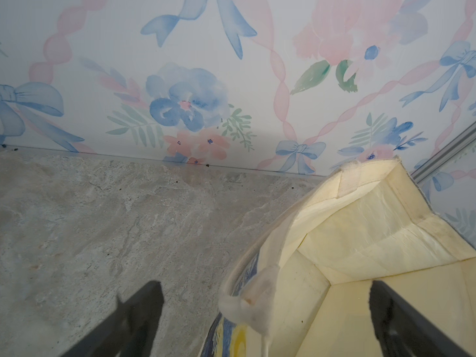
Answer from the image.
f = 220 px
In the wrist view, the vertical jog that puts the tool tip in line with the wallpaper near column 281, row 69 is 54 mm up.
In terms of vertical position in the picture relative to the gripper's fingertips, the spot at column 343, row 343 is further down.
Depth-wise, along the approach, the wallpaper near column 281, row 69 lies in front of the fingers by 392 mm.
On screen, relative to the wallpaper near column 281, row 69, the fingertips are lower.
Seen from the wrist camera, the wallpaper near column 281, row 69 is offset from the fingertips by 28 mm to the right.
